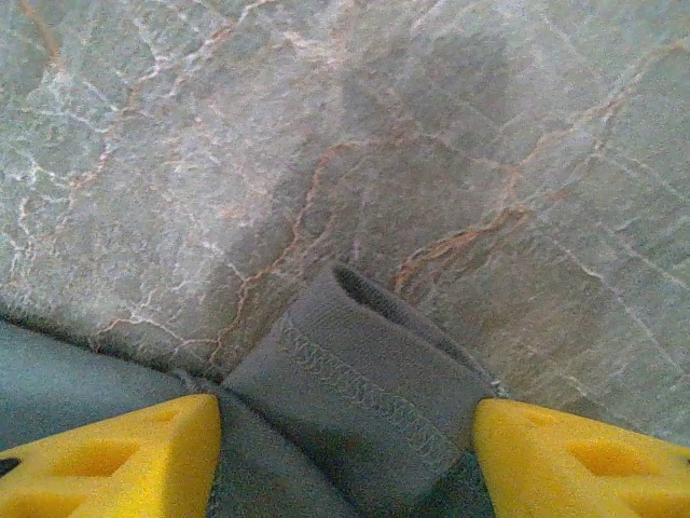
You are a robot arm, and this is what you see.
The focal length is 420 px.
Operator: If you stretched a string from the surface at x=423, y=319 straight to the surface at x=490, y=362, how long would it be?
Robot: 1.7cm
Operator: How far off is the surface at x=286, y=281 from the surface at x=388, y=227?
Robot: 2.4cm
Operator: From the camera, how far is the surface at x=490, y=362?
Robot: 8.7cm
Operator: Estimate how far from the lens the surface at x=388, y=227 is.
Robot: 8.1cm
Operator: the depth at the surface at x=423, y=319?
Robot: 8.4cm
